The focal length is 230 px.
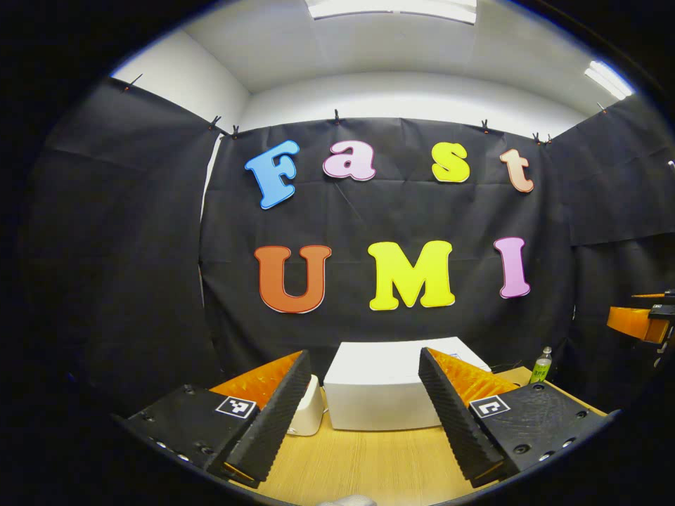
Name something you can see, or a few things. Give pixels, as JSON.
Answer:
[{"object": "desk", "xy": [373, 463]}]

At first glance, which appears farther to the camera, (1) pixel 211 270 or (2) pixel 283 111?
(2) pixel 283 111

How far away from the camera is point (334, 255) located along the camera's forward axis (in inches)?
32.77

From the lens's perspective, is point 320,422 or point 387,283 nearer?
point 320,422

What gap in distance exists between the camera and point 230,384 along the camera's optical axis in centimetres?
9.0

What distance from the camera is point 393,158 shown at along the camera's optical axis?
84.8 centimetres

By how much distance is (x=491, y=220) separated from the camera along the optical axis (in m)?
0.751

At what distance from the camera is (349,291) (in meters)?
0.809

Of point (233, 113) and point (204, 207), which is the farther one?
point (233, 113)

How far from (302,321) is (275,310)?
0.384ft

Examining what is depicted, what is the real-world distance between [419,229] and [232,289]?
30.88 inches

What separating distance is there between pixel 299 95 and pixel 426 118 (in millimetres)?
736

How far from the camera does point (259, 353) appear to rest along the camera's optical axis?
802mm

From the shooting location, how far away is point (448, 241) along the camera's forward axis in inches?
31.21

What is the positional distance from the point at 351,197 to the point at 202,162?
2.282ft

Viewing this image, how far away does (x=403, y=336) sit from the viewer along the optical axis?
30.22 inches

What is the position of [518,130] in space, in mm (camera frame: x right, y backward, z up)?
(1017, -801, 849)

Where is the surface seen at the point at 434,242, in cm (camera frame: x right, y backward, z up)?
(36.5, -79.5, 4.6)
